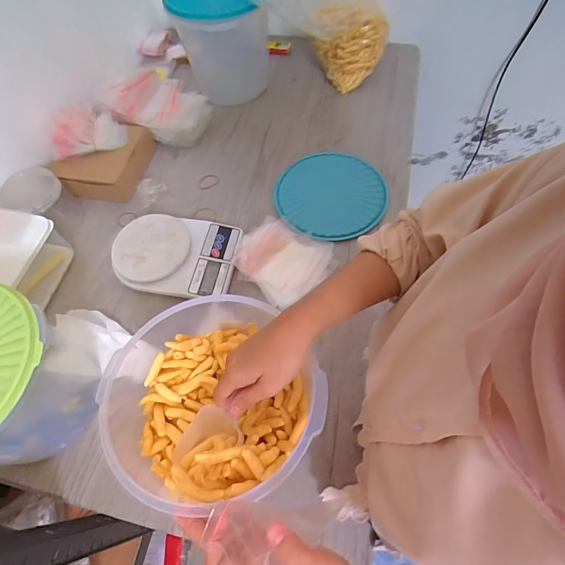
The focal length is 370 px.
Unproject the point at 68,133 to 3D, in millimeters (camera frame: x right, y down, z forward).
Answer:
(-403, -281, 687)

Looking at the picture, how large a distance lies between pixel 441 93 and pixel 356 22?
17.77 inches

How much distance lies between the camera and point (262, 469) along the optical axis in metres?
0.338

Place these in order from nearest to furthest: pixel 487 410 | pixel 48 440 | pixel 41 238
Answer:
pixel 487 410 → pixel 48 440 → pixel 41 238

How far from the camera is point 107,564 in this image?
2.258 ft

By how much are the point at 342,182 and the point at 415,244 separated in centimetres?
36.0

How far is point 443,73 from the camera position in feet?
3.313

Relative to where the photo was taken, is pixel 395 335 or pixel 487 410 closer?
pixel 487 410

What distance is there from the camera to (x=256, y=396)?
337 millimetres

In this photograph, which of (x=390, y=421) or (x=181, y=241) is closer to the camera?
(x=390, y=421)

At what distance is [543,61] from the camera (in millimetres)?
905

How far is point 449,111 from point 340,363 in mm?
965

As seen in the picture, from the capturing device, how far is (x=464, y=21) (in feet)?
2.916

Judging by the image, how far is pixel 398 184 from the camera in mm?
699

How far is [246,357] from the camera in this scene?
33.6 centimetres

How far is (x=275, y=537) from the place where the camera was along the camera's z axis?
0.238 m

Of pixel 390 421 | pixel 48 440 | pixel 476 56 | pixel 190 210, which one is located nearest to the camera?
pixel 390 421

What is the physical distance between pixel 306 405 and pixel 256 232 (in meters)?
0.338

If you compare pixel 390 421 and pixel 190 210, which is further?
pixel 190 210

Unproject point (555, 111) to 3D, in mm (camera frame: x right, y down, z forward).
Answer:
(761, -476, 1017)

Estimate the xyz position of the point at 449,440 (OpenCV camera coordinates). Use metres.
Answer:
(0.114, 0.107, 0.248)

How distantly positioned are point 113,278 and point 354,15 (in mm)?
695

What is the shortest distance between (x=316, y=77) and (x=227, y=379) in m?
0.782
